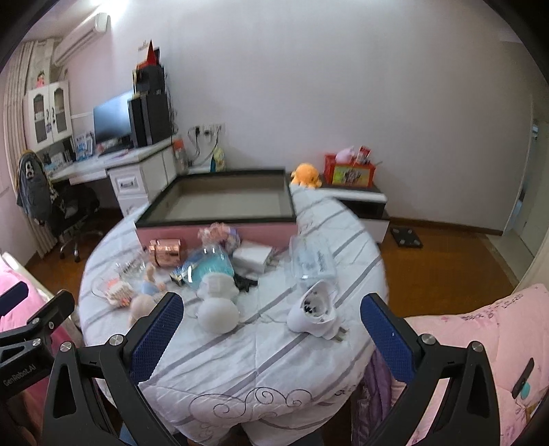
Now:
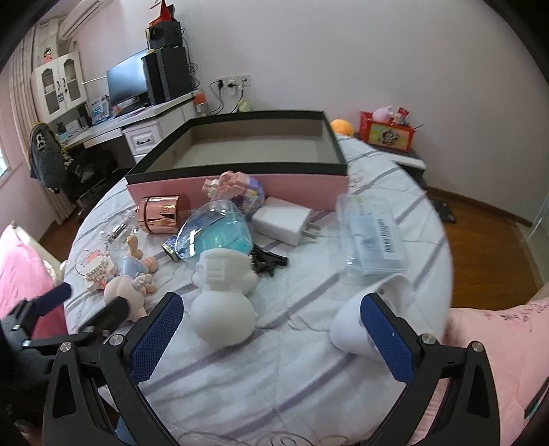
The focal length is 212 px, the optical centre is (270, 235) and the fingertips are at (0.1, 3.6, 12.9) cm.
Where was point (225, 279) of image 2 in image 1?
[220, 290]
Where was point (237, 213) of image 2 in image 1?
[223, 252]
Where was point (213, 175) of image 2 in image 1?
[203, 225]
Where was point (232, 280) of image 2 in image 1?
[224, 291]
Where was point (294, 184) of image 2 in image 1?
[260, 231]
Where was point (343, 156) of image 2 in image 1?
[294, 209]
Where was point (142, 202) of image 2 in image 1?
[151, 244]
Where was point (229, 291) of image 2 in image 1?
[223, 298]
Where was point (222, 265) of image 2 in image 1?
[218, 282]
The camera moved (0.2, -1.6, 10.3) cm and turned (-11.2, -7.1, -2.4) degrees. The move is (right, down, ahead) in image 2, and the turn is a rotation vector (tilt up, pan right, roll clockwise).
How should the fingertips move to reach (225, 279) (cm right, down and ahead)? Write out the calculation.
Same point in image 1: (220, 290)
Lens distortion: too large to triangulate
Estimated depth ≈ 13.7 cm
Right of the camera = (x − centre x) × depth ÷ focal length = (225 − 270) × 13.7 ÷ 212 = -2.9 cm
Down from the camera = (y − centre y) × depth ÷ focal length = (279 − 235) × 13.7 ÷ 212 = 2.8 cm
From the fingertips = (right, down, depth) − fingertips = (-2.9, 2.8, 13.7) − (0.1, 3.6, 12.9) = (-3.0, -0.8, 0.8) cm
Between the fingers? maybe
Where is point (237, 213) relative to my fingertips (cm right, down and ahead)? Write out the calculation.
Same point in image 1: (223, 252)
Lens distortion: small
Corrected for the turn = (223, 252) rotated by (11.2, 7.1, 2.4) degrees = (250, 209)
Shift in x = 250 − 237 = 13 px
Pixels from centre = 250 − 270 = -20 px
Depth = (focal length × move right − pixels from centre × move ahead) ÷ shift = (212 × 0.2 − (-20) × 10.3) ÷ 13 = (42.4 − (-206)) ÷ 13 = 248.4 ÷ 13 = 19.1 cm
Right of the camera = (x − centre x) × depth ÷ focal length = (237 − 270) × 19.1 ÷ 212 = -3.0 cm
Down from the camera = (y − centre y) × depth ÷ focal length = (213 − 235) × 19.1 ÷ 212 = -2.0 cm
From the fingertips = (right, down, depth) − fingertips = (-3.0, -2.0, 19.1) − (0.1, 3.6, 12.9) = (-3.1, -5.6, 6.2) cm
Between the fingers? no
